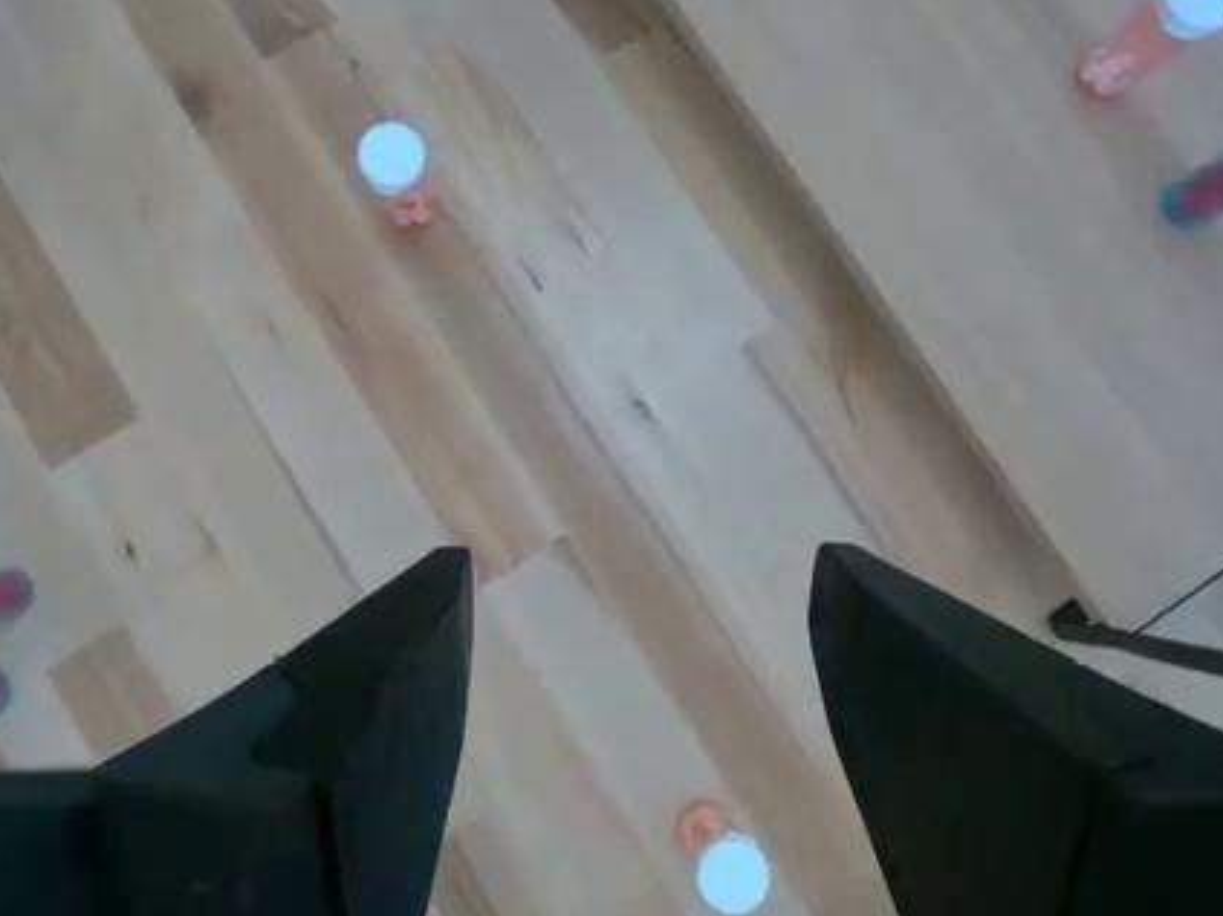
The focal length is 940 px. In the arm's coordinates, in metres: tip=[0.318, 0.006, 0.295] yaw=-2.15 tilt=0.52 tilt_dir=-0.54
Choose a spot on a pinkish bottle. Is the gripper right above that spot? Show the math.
Pinkish bottle: pixel (1192, 7)
Going straight down, the gripper lands at: (593, 581)
Error right in the image: about 0.214 m
Error up in the image: about 0.204 m
Image right, in the arm's axes = (cos(yaw), sin(yaw)) = (cos(-2.15), sin(-2.15)) = (-0.547, -0.837)
Image up, in the arm's axes = (-sin(yaw), cos(yaw)) = (0.837, -0.547)
Move = error right * image right + error up * image up = 0.214 * (-0.547, -0.837) + 0.204 * (0.837, -0.547) = (0.054, -0.291) m
Target = tip + move = (0.318, 0.006) + (0.054, -0.291) = (0.372, -0.285) m
Length of the move = sqrt(0.054^2 + (-0.291)^2) = 0.296 m
Lined up (within 0.02 m)? 0.296 >= 0.02, so no
